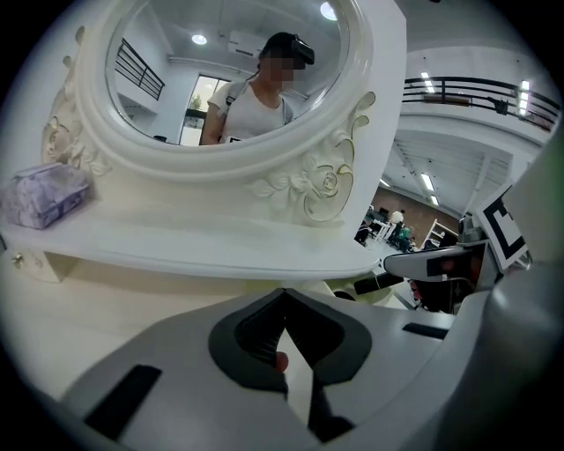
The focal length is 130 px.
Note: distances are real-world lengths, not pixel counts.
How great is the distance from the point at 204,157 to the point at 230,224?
0.101m

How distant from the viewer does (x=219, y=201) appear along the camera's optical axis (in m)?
0.193

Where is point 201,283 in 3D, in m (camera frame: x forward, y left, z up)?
(0.177, 0.127, -0.091)

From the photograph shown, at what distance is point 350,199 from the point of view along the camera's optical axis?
1.050ft

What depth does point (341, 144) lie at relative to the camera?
0.213m

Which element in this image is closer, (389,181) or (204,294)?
(204,294)

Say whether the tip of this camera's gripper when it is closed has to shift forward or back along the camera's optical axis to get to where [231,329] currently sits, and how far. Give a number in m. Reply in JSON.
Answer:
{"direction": "back", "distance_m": 0.061}

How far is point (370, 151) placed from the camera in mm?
284

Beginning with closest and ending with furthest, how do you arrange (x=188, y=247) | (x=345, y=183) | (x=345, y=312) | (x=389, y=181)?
(x=345, y=312), (x=188, y=247), (x=345, y=183), (x=389, y=181)

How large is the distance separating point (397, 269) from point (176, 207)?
12.20 inches

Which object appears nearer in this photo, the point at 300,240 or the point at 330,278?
the point at 330,278

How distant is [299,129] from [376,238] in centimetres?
466.7

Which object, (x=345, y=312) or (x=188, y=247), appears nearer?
(x=345, y=312)

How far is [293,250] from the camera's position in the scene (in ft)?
0.587

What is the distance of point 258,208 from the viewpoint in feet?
0.729

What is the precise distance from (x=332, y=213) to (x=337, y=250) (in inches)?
3.66

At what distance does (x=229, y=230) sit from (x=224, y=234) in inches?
0.59

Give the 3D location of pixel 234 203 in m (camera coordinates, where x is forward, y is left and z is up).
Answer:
(0.203, 0.077, 0.034)

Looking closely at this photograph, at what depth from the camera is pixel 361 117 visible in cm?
19.7

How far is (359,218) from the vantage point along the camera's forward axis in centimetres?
40.1

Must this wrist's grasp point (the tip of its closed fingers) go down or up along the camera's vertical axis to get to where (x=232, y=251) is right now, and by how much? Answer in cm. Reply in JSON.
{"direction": "up", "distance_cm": 2.4}

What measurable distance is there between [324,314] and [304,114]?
24.7cm

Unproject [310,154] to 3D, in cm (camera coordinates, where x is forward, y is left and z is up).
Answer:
(20.7, -4.6, 11.8)

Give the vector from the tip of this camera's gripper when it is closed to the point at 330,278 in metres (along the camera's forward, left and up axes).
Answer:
(0.052, -0.054, -0.018)

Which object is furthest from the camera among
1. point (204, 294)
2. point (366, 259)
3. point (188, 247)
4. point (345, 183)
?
point (345, 183)

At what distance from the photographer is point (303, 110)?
0.574 ft

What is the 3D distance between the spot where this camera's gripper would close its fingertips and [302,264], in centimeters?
4.6
